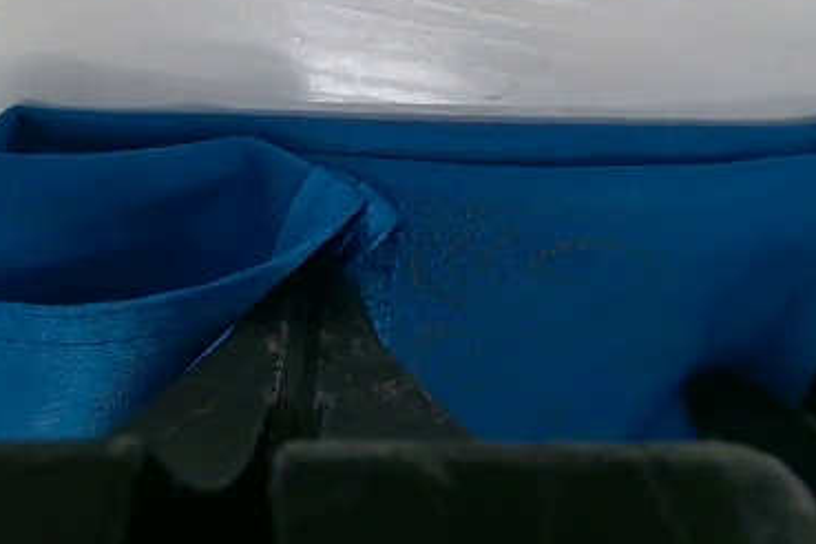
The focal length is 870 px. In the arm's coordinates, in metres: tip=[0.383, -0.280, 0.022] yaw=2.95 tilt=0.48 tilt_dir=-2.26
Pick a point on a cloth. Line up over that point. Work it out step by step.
Cloth: at (551, 268)
Spot straight below the gripper: (307, 266)
Error right in the image ≈ 0.047 m
Error up in the image ≈ -0.007 m
Image right, in the arm's axes = (cos(yaw), sin(yaw)) = (cos(2.95), sin(2.95)) = (-0.982, 0.190)
Image up, in the arm's axes = (-sin(yaw), cos(yaw)) = (-0.190, -0.982)
Move = error right * image right + error up * image up = 0.047 * (-0.982, 0.190) + (-0.007) * (-0.190, -0.982) = (-0.045, 0.016) m
New position = tip + move = (0.383, -0.280) + (-0.045, 0.016) = (0.338, -0.264) m
Distance to move = sqrt((-0.045)^2 + 0.016^2) = 0.048 m
Lined up before the move (within 0.02 m)? 0.048 >= 0.02, so no
